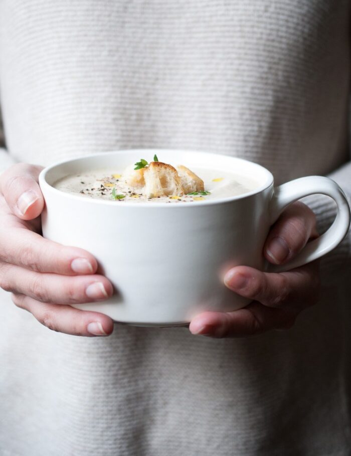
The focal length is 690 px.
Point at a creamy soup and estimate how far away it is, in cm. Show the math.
Location: (124, 192)
Edges: (53, 185), (257, 186)
Size in the image = √((257 - 53)² + (186 - 185)²) = 204 px
Physical size ≈ 11.7 cm
Distance = focal length × physical size / size in the image = 690 × 11.7 / 204 = 39.6 cm
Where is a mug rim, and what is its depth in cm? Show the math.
Location: (151, 204)
Edges: (38, 180), (273, 180)
Size in the image = 273 - 38 = 235 px
Physical size ≈ 11.6 cm
Distance = focal length × physical size / size in the image = 690 × 11.6 / 235 = 34.1 cm
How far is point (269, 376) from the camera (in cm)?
52.4
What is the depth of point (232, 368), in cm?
51.1
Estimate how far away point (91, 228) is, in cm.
33.2
